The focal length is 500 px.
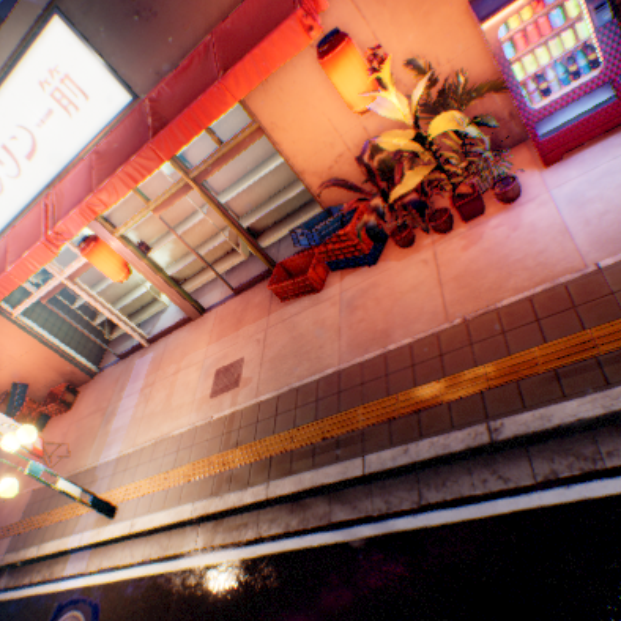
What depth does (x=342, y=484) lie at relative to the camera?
19.0ft

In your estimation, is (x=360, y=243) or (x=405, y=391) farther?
(x=360, y=243)

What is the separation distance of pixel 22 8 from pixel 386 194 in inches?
220

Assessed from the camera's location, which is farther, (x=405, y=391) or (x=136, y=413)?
(x=136, y=413)

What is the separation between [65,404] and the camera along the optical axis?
460 inches

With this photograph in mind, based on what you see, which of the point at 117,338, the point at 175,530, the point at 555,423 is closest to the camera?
the point at 555,423

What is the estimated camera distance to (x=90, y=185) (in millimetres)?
7768

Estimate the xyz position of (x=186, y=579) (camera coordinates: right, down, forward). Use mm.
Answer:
(-1651, 3590, 6293)

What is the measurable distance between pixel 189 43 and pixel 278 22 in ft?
5.83

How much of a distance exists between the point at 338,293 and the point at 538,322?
318cm

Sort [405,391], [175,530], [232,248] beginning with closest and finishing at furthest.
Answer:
[405,391]
[175,530]
[232,248]

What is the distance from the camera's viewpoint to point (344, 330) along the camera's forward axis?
7442mm

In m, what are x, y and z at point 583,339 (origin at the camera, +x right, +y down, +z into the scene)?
(2.55, 0.31, 5.19)

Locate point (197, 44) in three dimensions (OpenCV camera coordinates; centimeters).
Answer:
(-162, -369, 723)

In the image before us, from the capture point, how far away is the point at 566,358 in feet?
17.0

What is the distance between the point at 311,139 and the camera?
783 cm

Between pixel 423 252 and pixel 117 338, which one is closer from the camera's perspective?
pixel 423 252

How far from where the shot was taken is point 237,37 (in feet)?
21.3

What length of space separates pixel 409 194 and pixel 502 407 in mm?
3014

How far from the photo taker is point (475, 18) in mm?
6249

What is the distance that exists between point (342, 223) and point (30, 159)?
5.47 metres

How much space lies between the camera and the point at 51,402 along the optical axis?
1228cm

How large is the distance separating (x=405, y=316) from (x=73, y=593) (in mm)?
6827
